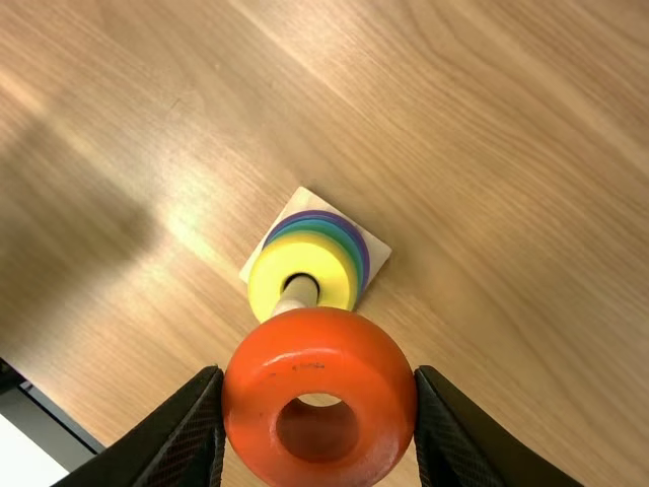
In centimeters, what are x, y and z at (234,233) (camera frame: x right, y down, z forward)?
(-6.6, -0.9, 31.3)

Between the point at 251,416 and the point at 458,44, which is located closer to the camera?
the point at 251,416

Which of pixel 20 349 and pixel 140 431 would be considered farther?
pixel 20 349

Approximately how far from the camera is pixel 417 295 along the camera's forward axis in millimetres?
312

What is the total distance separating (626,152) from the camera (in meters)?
0.301

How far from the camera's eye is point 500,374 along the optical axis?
1.033 feet

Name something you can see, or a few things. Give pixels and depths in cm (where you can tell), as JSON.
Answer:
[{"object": "orange ring", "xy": [319, 350]}, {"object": "peg", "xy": [301, 292], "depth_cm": 16.4}]

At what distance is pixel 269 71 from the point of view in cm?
30.4

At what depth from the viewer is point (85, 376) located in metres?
0.323

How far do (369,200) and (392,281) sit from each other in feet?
0.219

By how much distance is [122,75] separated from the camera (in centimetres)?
30.7

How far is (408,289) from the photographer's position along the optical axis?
1.025ft

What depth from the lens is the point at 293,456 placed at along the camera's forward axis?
0.084 metres

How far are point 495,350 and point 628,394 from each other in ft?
0.371

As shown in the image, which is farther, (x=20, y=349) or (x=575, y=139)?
(x=20, y=349)

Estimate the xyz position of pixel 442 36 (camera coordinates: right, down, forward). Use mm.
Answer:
(95, -160, 299)

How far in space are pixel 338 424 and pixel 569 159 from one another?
0.303 m

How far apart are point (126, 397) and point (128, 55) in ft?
0.906
